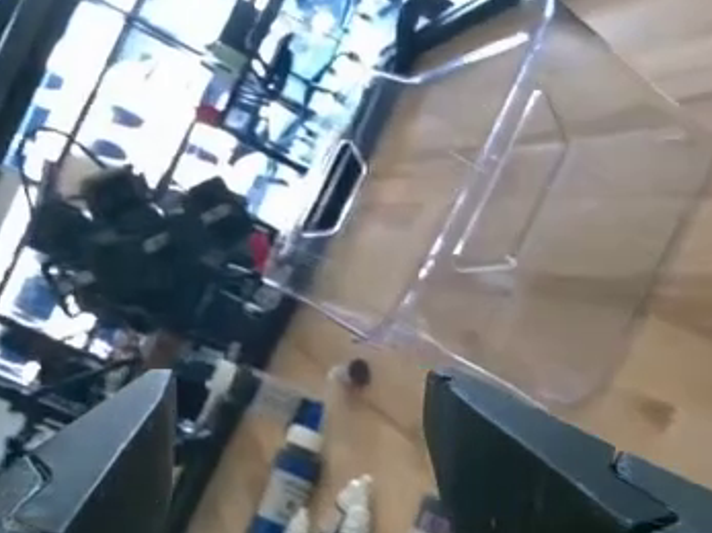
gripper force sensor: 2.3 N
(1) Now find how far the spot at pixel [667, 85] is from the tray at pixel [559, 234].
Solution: ~9.0 cm
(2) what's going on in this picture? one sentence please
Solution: a gripper's two dark jaws are over a wooden surface with a clear plastic container and some small bottles, and there's a pile of black gear by a bright window.
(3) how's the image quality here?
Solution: a bit blurry, with overexposed windows
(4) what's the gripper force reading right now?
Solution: the gripper force sensor reads 2.3 N.
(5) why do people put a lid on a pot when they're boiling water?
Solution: it keeps the heat in so the water boils faster.
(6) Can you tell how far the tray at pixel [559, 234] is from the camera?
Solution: ~39.0 cm
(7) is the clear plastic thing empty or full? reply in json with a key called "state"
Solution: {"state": "empty"}
